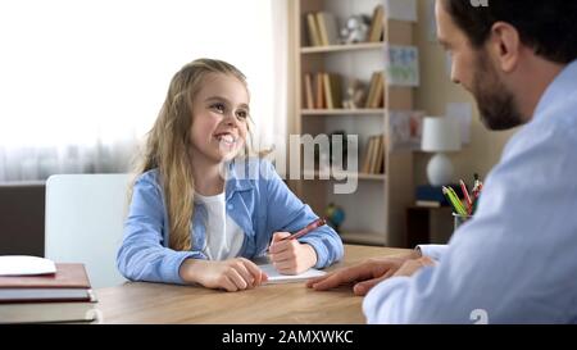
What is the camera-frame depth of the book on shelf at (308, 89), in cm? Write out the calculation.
Opposite edges: (307, 73), (310, 109)
Actual span across the view ≈ 21.4 cm
Span in the image = √((310 − 307)² + (109 − 73)²) = 36 px
Focal length ≈ 800 px
Depth = focal length × actual span ÷ span in the image = 800 × 21.4 ÷ 36 = 475.6 cm
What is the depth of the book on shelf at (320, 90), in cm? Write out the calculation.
Opposite edges: (319, 72), (320, 108)
Actual span across the view ≈ 21.7 cm
Span in the image = √((320 − 319)² + (108 − 72)²) = 36 px
Depth = focal length × actual span ÷ span in the image = 800 × 21.7 ÷ 36 = 482.2 cm
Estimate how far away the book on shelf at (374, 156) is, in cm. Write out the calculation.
Opposite edges: (375, 135), (372, 174)
Actual span across the view ≈ 22.2 cm
Span in the image = √((375 − 372)² + (174 − 135)²) = 39 px
Depth = focal length × actual span ÷ span in the image = 800 × 22.2 ÷ 39 = 455.4 cm
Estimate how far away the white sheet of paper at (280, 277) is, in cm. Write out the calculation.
Opposite edges: (264, 272), (326, 272)
Actual span across the view ≈ 9.8 cm
Span in the image = 326 − 264 = 62 px
Depth = focal length × actual span ÷ span in the image = 800 × 9.8 ÷ 62 = 126.5 cm
